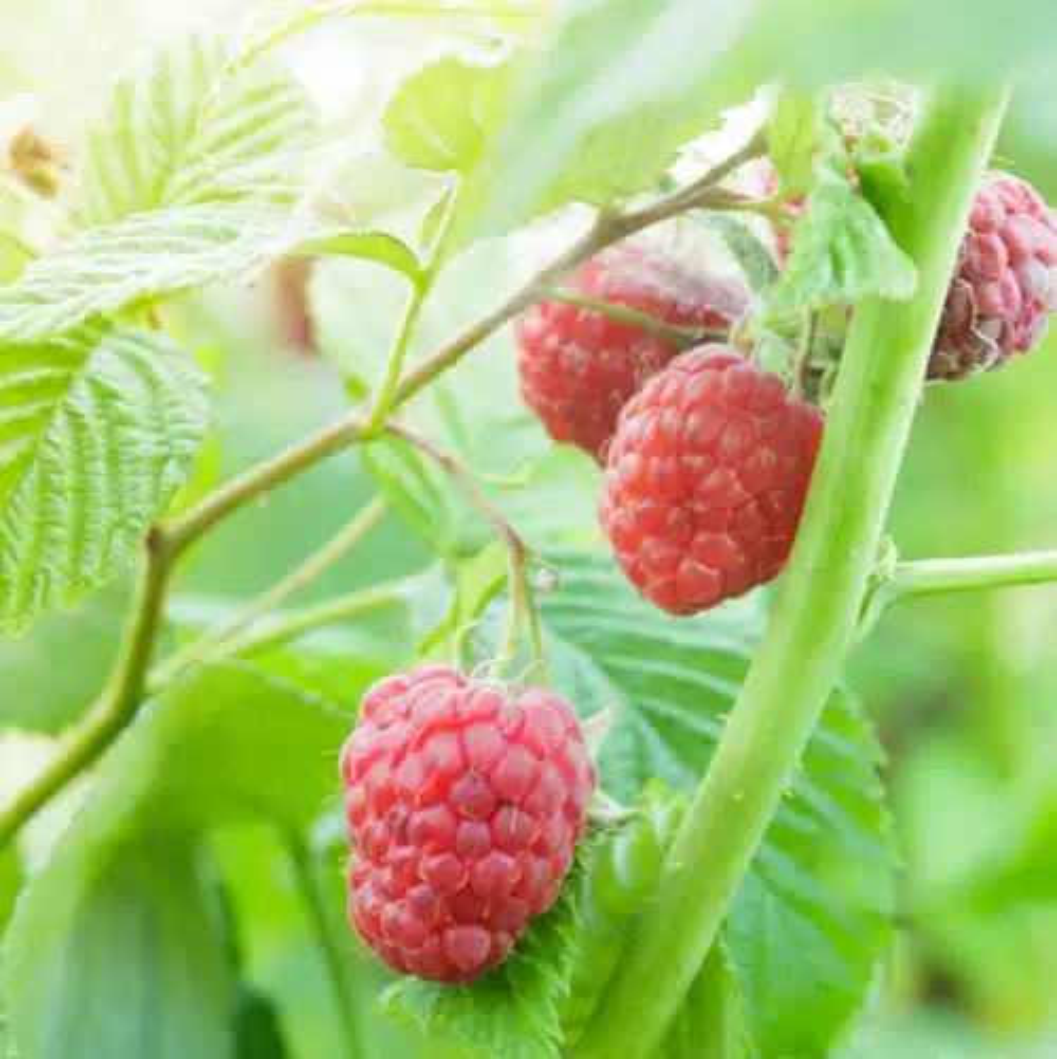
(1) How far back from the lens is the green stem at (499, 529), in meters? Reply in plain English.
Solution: The estimated depth of the green stem at (499, 529) from the camera is 0.224 m.
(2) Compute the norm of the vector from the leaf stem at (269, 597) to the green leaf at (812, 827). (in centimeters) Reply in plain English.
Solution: The distance from the leaf stem at (269, 597) to the green leaf at (812, 827) is 5.8 cm.
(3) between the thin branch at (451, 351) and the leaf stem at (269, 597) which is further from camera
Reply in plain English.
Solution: Checking the thin branch at (451, 351) against the leaf stem at (269, 597), the farther from the camera turns out to be the leaf stem.
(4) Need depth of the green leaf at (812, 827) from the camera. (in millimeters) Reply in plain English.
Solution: Measured from the camera, the green leaf at (812, 827) is 256 mm away.
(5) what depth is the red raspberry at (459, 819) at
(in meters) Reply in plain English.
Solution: The camera sees the red raspberry at (459, 819) at a depth of 0.208 m.
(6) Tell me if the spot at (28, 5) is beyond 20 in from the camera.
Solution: No.
